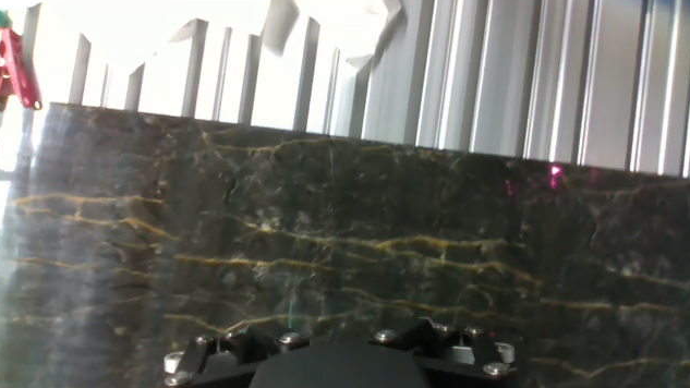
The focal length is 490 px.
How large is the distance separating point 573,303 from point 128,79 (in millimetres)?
347

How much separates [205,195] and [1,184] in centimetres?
14.0

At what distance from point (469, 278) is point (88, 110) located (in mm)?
289

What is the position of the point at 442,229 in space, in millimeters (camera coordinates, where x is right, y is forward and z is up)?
(68, 344, -25)

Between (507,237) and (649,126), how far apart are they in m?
0.13

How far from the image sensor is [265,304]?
34.1cm

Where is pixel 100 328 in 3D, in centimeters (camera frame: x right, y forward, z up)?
(-16.6, 33.9, -9.2)

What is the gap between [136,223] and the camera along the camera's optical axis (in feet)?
1.12

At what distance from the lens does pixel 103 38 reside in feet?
1.14

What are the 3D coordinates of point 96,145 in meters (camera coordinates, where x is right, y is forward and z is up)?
(-0.172, 0.343, 0.034)

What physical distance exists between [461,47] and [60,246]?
1.024ft

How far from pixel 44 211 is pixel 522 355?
34.3 centimetres

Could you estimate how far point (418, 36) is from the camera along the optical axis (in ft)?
1.15

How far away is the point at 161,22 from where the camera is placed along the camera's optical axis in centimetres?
34.5

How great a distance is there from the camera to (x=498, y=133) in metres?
0.35

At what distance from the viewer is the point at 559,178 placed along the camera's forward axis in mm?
346

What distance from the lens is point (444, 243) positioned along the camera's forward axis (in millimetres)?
343

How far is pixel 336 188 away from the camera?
344mm
